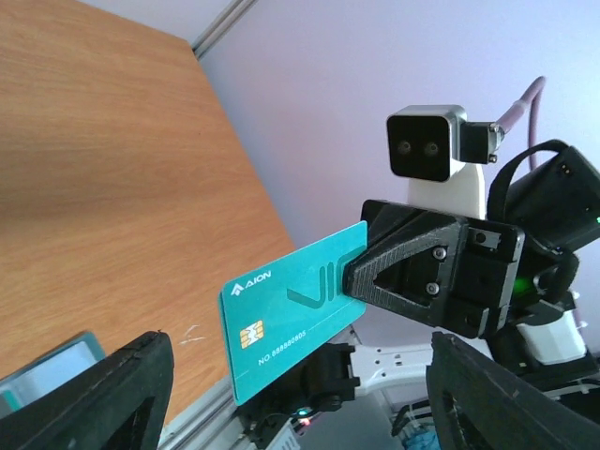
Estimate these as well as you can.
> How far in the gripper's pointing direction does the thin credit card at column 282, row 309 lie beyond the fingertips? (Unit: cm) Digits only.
4.8
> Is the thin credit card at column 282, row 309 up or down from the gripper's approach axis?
down
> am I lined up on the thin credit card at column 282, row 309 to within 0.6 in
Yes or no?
no
